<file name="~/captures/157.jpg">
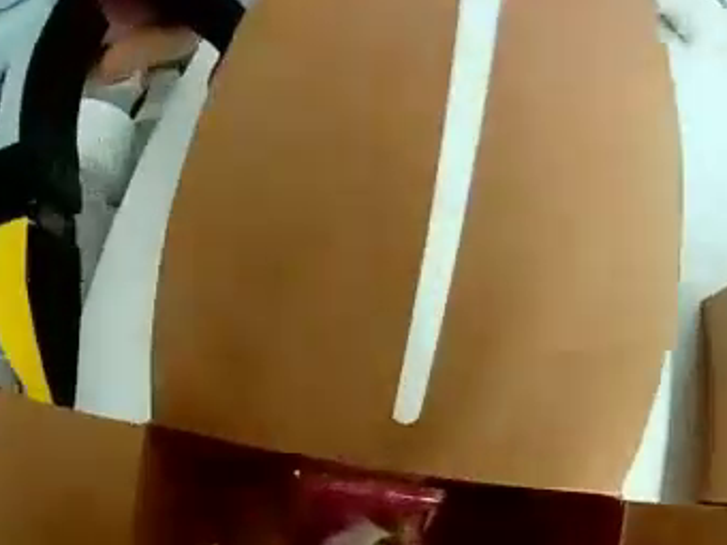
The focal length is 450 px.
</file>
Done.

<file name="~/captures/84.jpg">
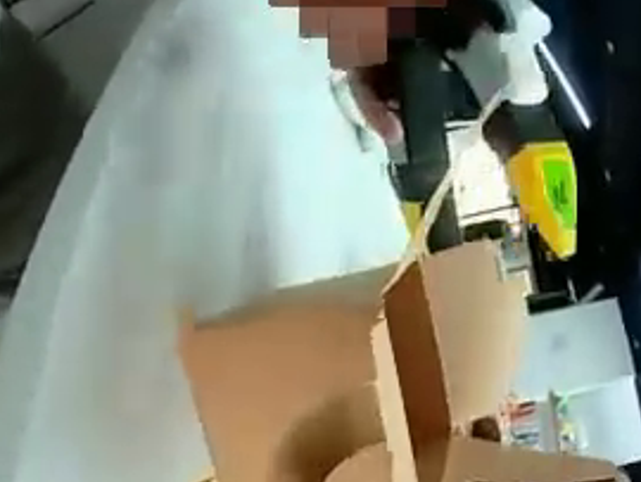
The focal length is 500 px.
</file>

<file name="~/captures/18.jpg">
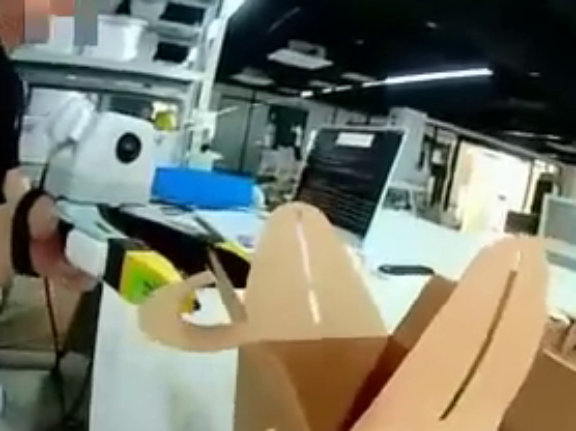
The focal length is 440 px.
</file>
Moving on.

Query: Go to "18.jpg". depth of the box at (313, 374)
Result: Roughly 24 centimetres from the viewpoint.
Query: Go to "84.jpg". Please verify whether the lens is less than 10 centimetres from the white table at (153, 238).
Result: No
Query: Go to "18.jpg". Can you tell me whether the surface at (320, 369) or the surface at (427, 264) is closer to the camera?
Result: Pretty sure it's the surface at (320, 369).
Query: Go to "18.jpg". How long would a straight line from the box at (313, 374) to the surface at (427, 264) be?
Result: Best guess: 65 centimetres.
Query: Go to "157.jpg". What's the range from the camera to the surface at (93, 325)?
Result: Maybe 17 centimetres.
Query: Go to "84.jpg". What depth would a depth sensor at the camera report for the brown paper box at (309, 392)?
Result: About 17 centimetres.
